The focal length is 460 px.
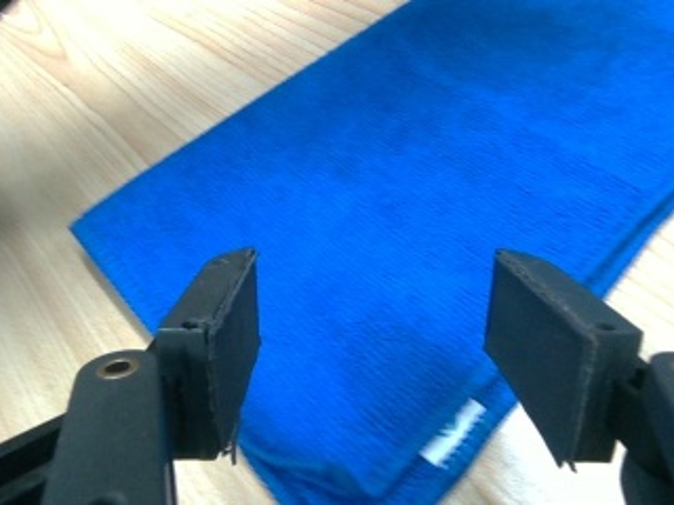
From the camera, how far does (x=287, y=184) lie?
178 millimetres

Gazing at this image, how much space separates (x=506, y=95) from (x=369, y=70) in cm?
6.1

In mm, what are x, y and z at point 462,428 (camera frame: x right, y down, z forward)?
(34, 48, 124)

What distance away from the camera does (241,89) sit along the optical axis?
0.22 m

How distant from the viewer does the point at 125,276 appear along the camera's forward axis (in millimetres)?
164

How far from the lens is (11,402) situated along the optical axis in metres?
0.15

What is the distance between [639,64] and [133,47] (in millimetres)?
250

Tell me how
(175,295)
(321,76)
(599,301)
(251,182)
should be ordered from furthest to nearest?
1. (321,76)
2. (251,182)
3. (175,295)
4. (599,301)

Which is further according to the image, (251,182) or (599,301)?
(251,182)

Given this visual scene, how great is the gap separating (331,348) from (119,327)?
77mm

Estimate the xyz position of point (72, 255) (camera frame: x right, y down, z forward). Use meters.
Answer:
(-0.104, 0.001, 0.179)

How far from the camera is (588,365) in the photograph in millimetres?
66

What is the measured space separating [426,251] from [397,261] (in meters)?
0.01

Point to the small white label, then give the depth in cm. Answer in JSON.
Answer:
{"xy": [451, 432], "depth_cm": 12.4}

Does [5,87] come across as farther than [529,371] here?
Yes

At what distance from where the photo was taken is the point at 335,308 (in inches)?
5.79

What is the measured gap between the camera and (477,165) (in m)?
0.17

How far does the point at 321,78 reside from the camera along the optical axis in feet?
0.69
